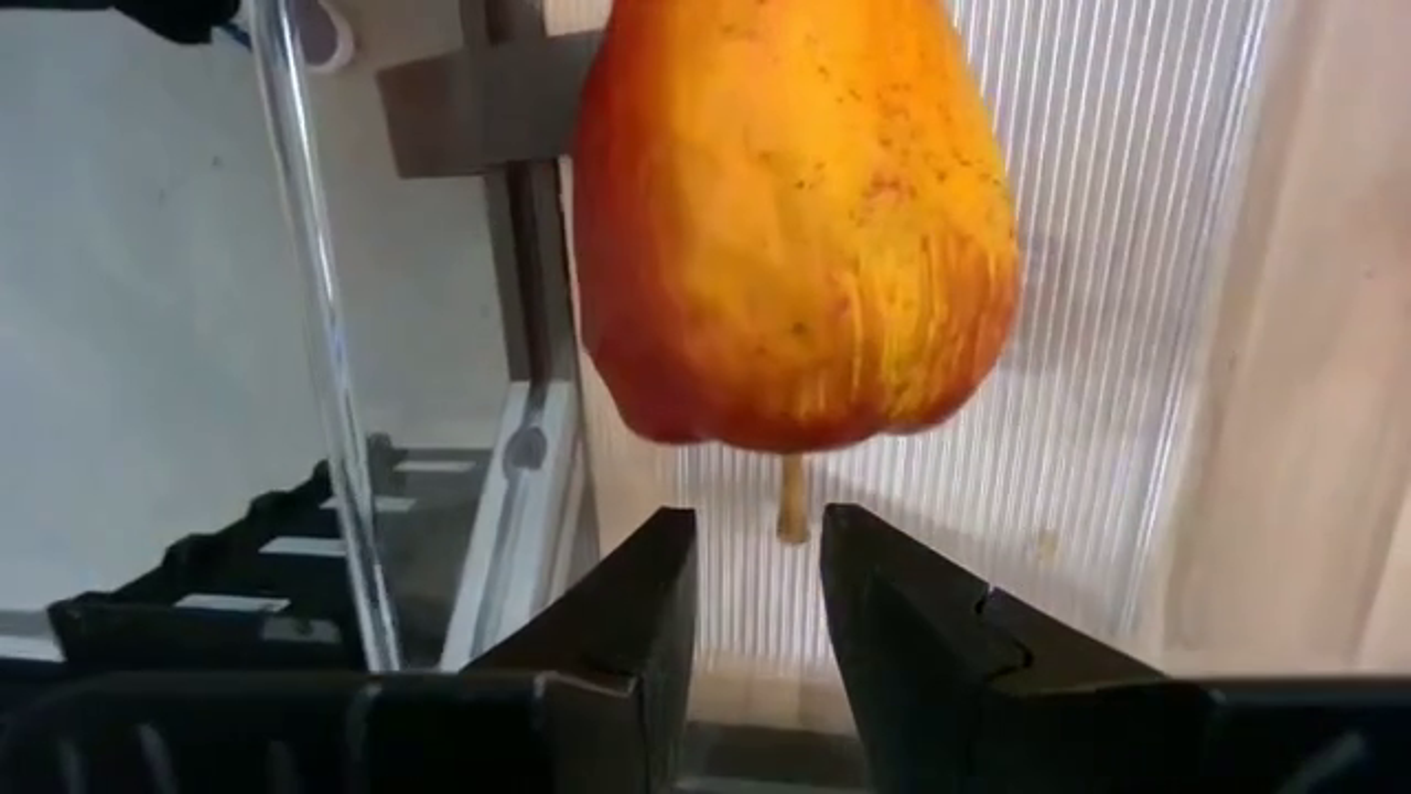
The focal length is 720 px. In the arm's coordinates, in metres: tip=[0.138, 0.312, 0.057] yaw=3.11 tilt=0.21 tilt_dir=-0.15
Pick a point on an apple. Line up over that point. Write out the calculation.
Apple: at (788, 221)
Spot straight below the gripper: (801, 391)
Offset right in the picture ~ 0.003 m
Offset up in the picture ~ 0.045 m
Picture right, in the arm's axes = (cos(yaw), sin(yaw)) = (cos(3.11), sin(3.11)) = (-1.000, 0.032)
Picture up, in the arm's axes = (-sin(yaw), cos(yaw)) = (-0.032, -1.000)
Move = offset right * picture right + offset up * picture up = 0.003 * (-1.000, 0.032) + 0.045 * (-0.032, -1.000) = (-0.004, -0.045) m
New position = tip + move = (0.138, 0.312) + (-0.004, -0.045) = (0.134, 0.267) m
Length of the move = sqrt((-0.004)**2 + (-0.045)**2) = 0.045 m
Already lined up (within 0.02 m)? 0.045 >= 0.02, so no
